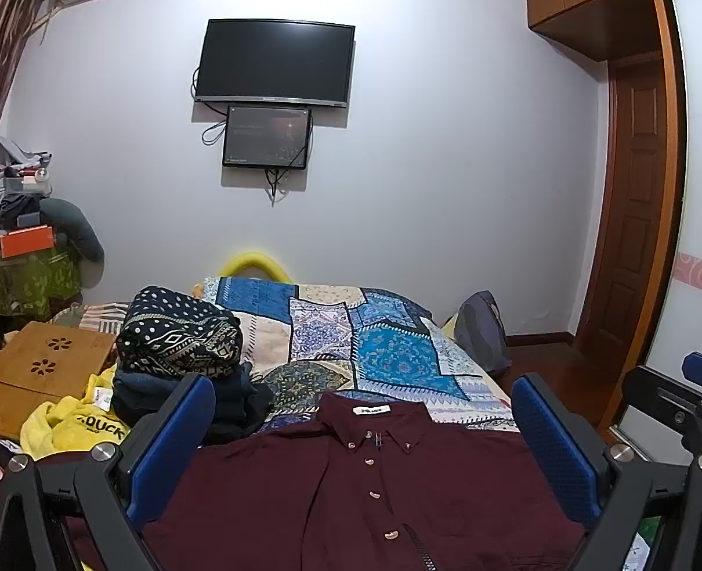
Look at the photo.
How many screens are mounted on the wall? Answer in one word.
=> Two
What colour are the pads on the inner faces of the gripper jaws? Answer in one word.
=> Blue
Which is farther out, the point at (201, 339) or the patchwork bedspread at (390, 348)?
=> patchwork bedspread at (390, 348)
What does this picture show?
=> A gripper's two jaws reach over a dark maroon button-up garment laid out in a bedroom, with folded clothes, a patchwork-covered bed and wall-mounted screens behind it.
